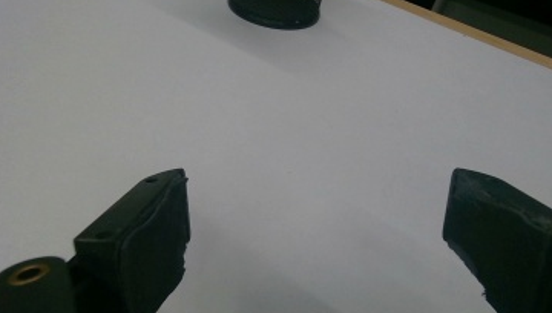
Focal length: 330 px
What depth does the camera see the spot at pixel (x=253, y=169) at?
~6.6 inches.
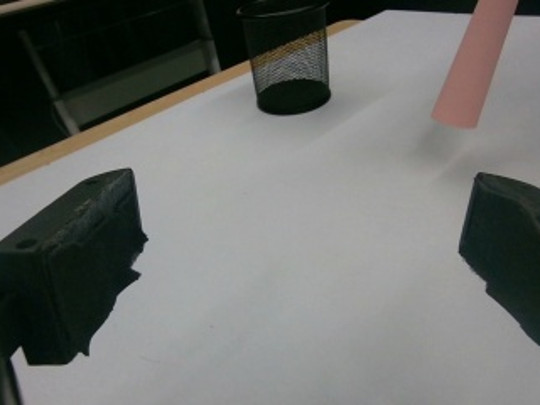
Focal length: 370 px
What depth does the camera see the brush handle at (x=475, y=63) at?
~8.9 inches.
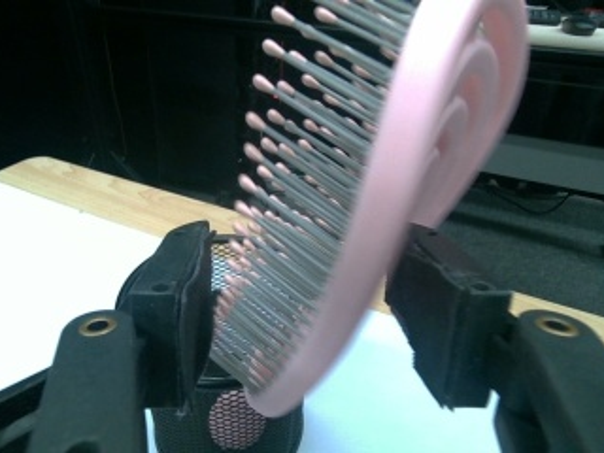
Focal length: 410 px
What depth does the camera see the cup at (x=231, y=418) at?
~6.6 inches.
